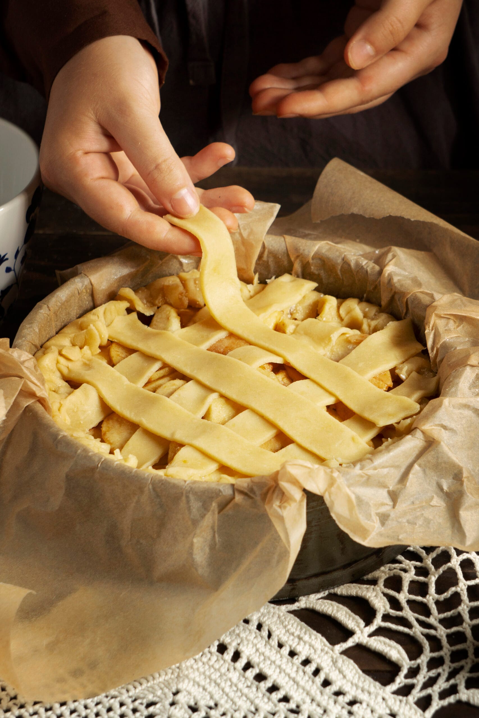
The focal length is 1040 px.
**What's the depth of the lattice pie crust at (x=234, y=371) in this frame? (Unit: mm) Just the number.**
556

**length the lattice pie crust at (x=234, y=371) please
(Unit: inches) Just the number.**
8.5

